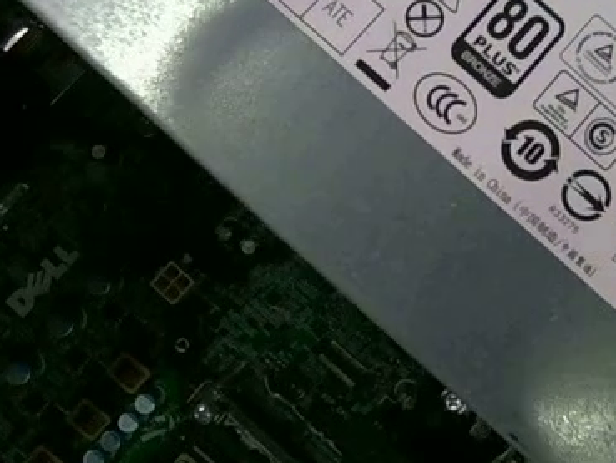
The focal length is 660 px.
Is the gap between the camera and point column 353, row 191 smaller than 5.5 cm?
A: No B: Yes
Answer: A
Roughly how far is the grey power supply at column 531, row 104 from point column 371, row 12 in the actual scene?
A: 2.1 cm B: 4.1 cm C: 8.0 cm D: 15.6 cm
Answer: A
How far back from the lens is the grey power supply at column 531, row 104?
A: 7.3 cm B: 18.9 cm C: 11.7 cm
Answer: A
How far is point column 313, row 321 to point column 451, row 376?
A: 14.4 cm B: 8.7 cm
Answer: A
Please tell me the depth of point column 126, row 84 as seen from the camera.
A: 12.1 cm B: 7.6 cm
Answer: B
